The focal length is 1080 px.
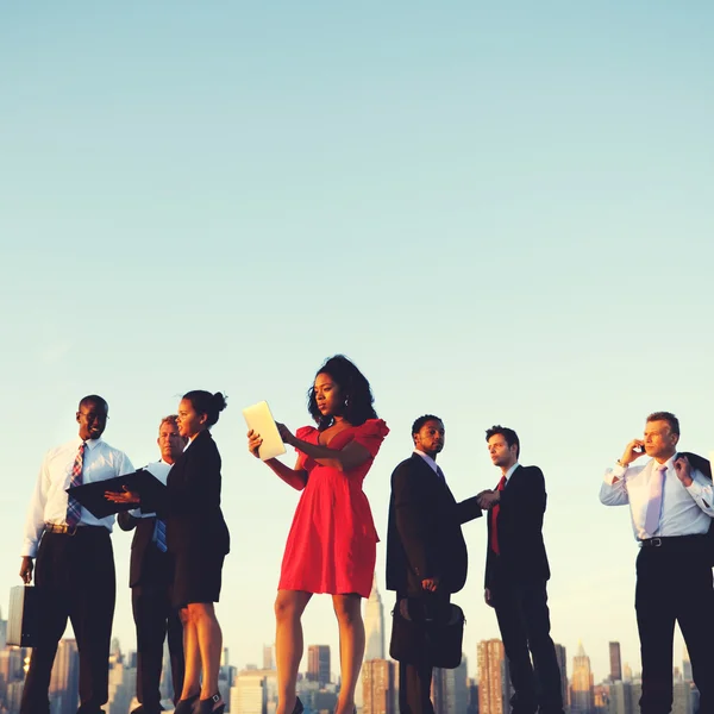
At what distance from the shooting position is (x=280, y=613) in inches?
278

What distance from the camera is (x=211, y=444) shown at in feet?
26.0

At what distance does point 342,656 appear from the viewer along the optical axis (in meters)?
7.09

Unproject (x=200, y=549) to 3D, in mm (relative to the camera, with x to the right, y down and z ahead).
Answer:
(-1104, 1356, 7648)

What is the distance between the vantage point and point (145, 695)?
8.95m

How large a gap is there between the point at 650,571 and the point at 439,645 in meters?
1.66

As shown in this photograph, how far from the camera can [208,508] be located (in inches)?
307

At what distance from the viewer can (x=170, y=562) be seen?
361 inches

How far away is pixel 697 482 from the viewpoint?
805 centimetres

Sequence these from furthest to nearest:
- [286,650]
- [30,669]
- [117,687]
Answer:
[117,687], [30,669], [286,650]

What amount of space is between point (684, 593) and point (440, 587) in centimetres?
177

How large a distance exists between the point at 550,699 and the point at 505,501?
158cm

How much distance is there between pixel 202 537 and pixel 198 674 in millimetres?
996

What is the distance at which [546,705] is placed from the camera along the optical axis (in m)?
8.45

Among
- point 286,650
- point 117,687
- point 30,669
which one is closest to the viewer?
point 286,650

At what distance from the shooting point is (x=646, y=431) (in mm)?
8336

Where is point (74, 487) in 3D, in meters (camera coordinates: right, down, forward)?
(-2.05, 0.94, 7.86)

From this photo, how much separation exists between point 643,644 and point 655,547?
28.0 inches

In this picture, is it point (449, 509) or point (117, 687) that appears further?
point (117, 687)

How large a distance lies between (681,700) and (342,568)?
5.45m

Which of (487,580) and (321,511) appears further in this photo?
(487,580)

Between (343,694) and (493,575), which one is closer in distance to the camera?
(343,694)

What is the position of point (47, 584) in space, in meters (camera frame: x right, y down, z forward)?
(-2.37, 1.75, 8.30)
